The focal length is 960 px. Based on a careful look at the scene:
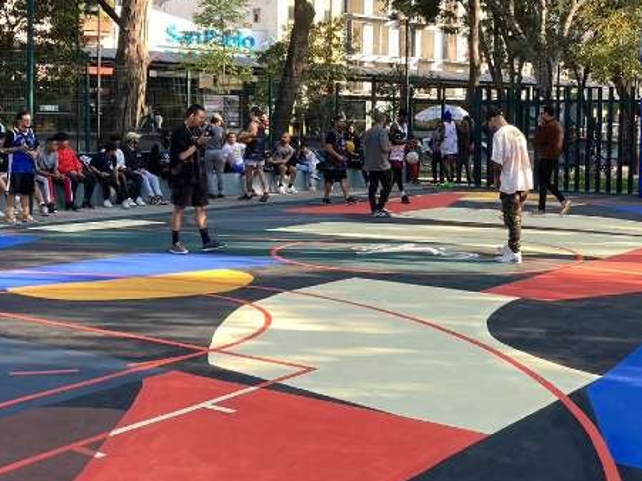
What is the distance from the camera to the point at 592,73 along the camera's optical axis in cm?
3320

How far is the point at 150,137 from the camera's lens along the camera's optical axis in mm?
20720

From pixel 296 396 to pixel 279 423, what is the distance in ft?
1.74

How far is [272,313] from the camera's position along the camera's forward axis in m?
8.84

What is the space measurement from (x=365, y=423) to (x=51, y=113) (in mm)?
15159

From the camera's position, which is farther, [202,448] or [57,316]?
[57,316]

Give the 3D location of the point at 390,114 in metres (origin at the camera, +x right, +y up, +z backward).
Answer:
(1.88, 3.40, -25.69)

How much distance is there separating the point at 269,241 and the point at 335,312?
192 inches

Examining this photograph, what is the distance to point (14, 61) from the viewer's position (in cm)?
1889

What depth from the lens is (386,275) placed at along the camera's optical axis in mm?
10844

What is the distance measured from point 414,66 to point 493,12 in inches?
1207

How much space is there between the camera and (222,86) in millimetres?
31309

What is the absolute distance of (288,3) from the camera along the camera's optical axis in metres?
52.7

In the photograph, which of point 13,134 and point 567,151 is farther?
point 567,151

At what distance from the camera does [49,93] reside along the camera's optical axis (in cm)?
1933

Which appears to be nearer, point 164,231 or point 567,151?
point 164,231

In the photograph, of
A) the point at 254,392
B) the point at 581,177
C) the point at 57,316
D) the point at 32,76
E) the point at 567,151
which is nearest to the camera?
the point at 254,392

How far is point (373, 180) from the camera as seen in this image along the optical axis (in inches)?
664

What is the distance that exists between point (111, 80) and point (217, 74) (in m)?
9.51

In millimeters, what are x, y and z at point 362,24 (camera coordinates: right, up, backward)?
(2488, 13066, -57454)

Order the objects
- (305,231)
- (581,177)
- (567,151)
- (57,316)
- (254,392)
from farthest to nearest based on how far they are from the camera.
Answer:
(581,177)
(567,151)
(305,231)
(57,316)
(254,392)

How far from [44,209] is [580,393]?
40.7 ft

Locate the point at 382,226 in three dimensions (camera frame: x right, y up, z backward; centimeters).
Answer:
(98, 22, -1523)
